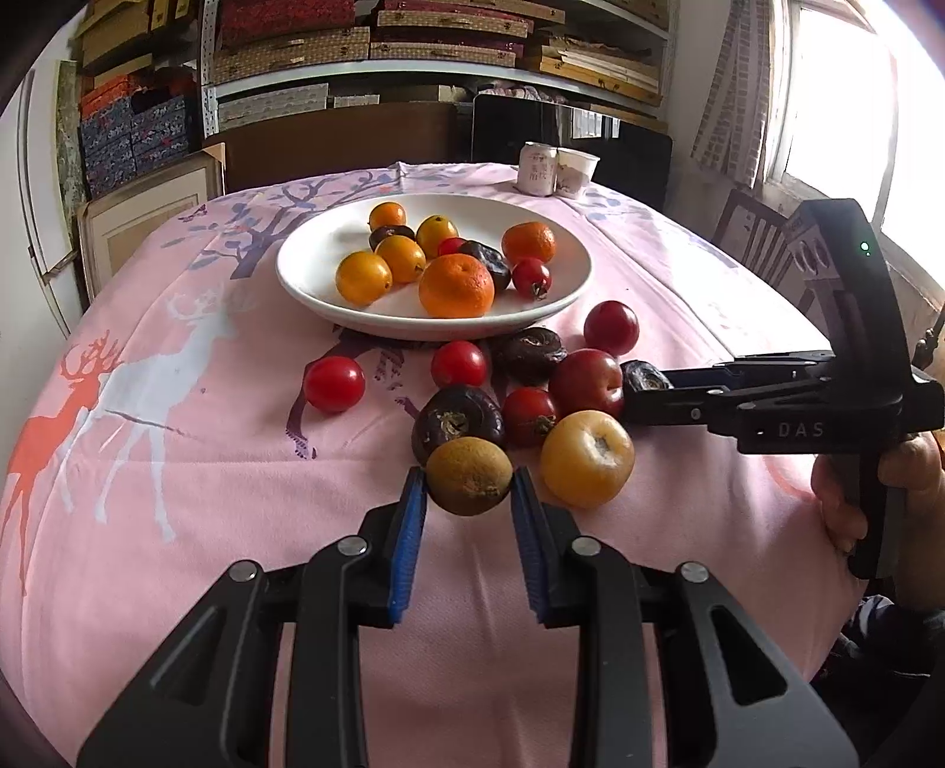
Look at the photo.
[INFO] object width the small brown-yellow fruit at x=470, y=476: 0.03 metres
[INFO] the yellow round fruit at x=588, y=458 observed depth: 0.14 metres
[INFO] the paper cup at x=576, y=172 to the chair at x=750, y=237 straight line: 0.62 metres
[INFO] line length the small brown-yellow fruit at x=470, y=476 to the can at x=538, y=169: 0.56 metres
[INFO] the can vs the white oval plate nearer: the white oval plate
